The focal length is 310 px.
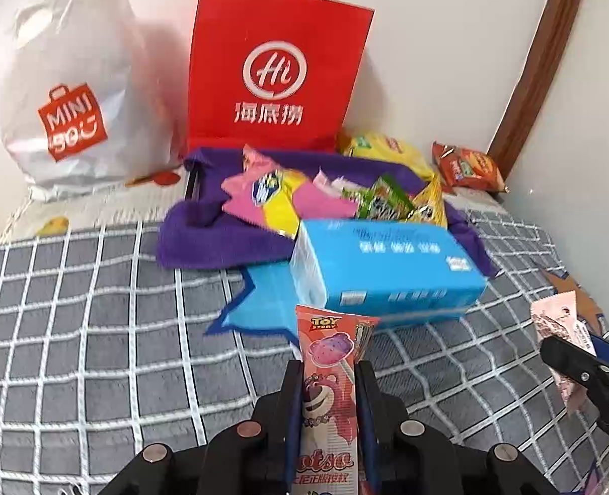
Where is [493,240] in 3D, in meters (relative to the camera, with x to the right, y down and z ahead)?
(0.290, -0.020, 0.416)

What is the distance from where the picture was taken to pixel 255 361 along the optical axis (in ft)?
0.69

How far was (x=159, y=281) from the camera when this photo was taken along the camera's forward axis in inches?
9.92

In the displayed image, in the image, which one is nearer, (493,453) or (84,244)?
(493,453)

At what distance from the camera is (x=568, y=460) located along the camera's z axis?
15.2 centimetres

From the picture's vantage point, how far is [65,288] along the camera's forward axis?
0.22 meters

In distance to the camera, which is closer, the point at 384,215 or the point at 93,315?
the point at 93,315

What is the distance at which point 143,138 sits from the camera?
1.178 feet

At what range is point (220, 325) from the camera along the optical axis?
0.23m

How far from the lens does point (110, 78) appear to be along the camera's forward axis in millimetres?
273

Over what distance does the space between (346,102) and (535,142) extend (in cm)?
50.9

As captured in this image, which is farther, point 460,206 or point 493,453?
point 460,206

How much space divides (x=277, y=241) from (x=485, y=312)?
0.23 m

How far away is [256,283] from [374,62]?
45.9 centimetres

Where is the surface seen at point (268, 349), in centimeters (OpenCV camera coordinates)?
(-2.8, 7.5, 21.9)

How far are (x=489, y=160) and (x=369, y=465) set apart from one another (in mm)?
744

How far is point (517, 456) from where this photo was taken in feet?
0.17
